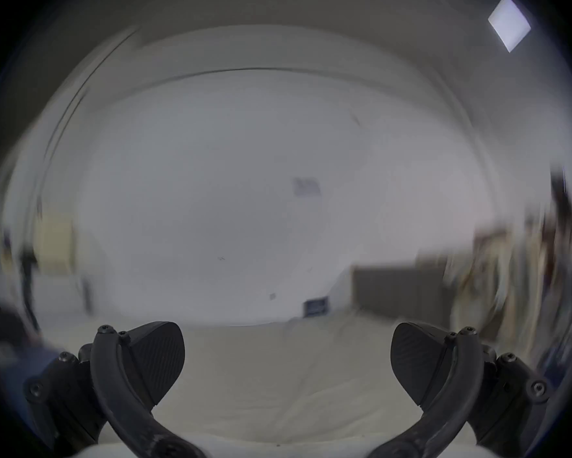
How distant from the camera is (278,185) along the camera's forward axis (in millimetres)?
1416

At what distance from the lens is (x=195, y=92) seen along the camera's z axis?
4.725 ft

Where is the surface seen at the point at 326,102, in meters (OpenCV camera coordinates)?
(0.458, -1.452, 1.761)

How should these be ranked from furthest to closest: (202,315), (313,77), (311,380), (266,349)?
1. (313,77)
2. (202,315)
3. (266,349)
4. (311,380)

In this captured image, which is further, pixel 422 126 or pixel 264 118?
pixel 422 126

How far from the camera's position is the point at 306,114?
165.1cm

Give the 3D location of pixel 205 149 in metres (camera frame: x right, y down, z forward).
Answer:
(-0.662, -0.658, 1.339)

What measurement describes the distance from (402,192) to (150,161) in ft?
8.10

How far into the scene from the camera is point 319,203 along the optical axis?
4.808ft

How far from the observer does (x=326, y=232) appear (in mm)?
1425

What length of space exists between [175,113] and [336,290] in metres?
2.15

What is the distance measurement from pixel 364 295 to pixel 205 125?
5.971ft

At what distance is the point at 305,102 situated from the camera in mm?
1694

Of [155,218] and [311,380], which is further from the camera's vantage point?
[155,218]

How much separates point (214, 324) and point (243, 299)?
0.26 metres

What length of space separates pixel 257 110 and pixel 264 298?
5.451ft

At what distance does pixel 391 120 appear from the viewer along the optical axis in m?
1.94

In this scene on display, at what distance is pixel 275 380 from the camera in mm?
460

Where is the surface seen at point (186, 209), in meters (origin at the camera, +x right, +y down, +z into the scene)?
(-0.722, -0.146, 1.213)

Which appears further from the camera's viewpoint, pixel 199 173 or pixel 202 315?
pixel 199 173

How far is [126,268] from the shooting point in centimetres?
100.7

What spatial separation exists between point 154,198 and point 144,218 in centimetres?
16.8

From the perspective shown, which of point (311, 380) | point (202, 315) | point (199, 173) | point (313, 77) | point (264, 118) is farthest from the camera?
point (313, 77)
